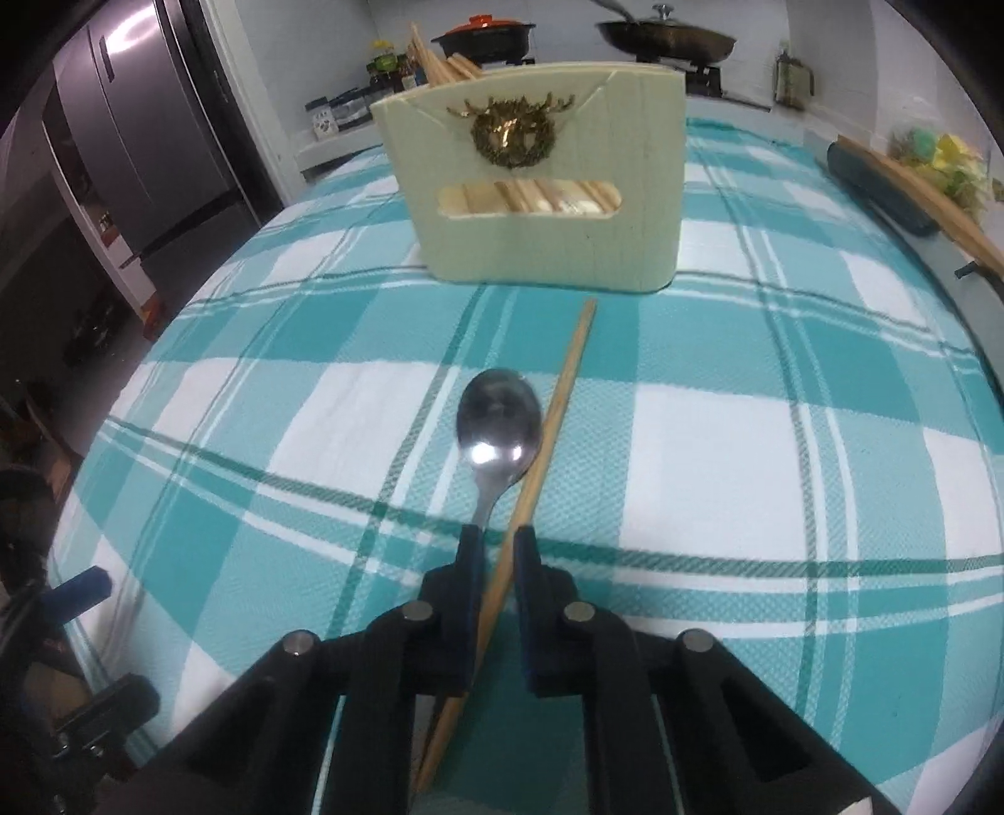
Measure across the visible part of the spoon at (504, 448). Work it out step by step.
Actual size ≈ 2.9 cm
Edges: (460, 450), (539, 448)
Size in pixels = √((539 − 460)² + (450 − 448)²) = 79 px
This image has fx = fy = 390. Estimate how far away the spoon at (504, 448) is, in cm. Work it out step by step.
Depth = focal length × actual size / size in pixels = 390 × 2.9 / 79 = 14.3 cm
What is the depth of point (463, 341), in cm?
19.3
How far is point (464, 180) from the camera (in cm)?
16.2
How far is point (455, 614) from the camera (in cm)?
8.3
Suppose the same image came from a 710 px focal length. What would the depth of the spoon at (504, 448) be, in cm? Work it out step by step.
Depth = focal length × actual size / size in pixels = 710 × 2.9 / 79 = 26.1 cm
